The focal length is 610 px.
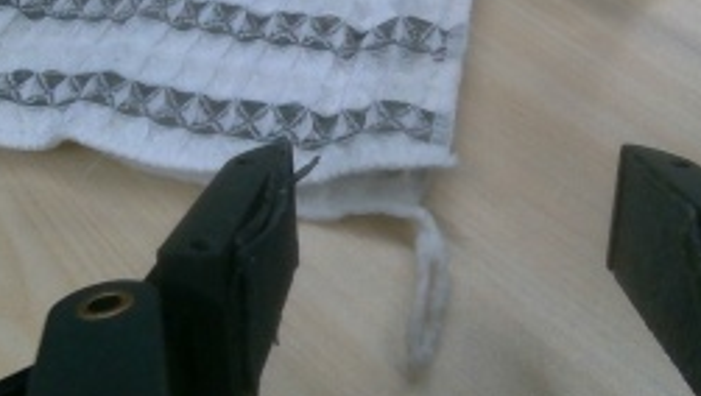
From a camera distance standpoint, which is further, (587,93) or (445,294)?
(587,93)

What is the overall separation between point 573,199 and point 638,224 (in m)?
0.067

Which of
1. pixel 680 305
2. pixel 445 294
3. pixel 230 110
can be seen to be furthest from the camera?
pixel 230 110

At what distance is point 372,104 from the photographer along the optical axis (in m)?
0.155

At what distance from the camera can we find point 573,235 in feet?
0.484

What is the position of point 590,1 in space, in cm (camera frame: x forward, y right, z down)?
(18.5, 7.7, -6.3)

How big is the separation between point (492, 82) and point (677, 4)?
70 millimetres

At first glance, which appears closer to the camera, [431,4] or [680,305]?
[680,305]

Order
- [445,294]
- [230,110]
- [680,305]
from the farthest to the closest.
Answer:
[230,110] → [445,294] → [680,305]

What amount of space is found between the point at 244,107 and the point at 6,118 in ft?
0.212

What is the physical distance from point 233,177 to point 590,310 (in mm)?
93

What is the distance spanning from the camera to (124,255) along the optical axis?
6.11 inches

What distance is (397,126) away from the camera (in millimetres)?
147

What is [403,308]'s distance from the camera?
143 millimetres

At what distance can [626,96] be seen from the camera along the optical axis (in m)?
0.166

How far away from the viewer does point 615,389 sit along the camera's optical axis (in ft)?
0.425

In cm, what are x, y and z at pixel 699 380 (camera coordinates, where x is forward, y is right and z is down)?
(7.4, 4.4, 2.3)

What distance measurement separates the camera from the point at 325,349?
14.0cm

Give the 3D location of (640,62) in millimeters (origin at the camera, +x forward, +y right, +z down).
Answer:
(171, 87, -40)

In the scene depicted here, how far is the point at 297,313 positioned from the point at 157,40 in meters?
0.092

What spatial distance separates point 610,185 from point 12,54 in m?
0.173

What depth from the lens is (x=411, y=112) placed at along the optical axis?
5.91 inches

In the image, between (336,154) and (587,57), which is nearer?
(336,154)
